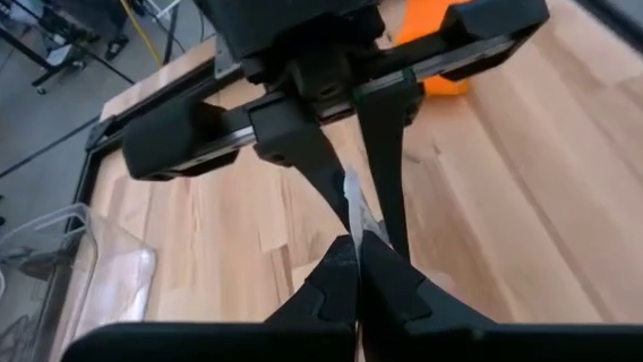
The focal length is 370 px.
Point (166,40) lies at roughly 3.0 metres from the camera.
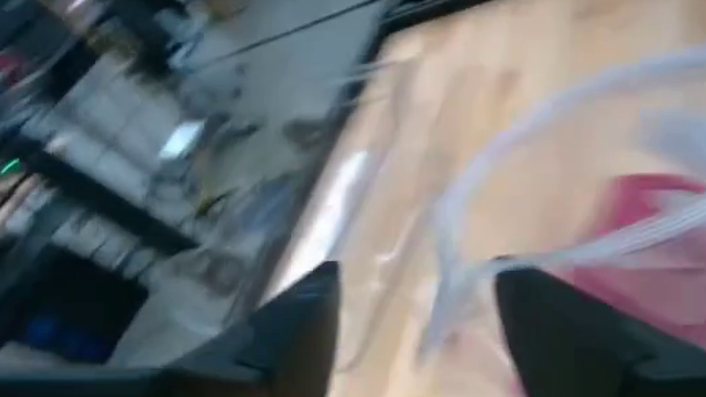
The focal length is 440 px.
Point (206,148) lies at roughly 2.9 metres from the camera.
